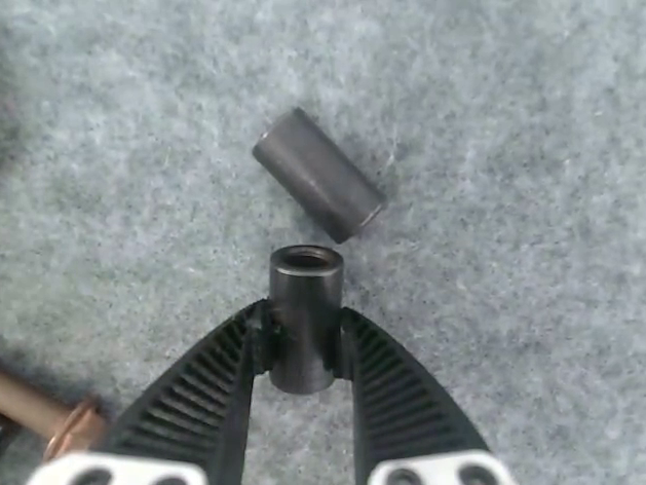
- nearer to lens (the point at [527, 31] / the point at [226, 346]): The point at [226, 346]
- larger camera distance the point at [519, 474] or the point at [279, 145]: The point at [519, 474]
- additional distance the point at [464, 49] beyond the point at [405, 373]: 3.3 cm
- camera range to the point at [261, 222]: 13.7 cm
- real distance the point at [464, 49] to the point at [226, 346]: 10.4 cm
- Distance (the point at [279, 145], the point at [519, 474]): 12.3 cm
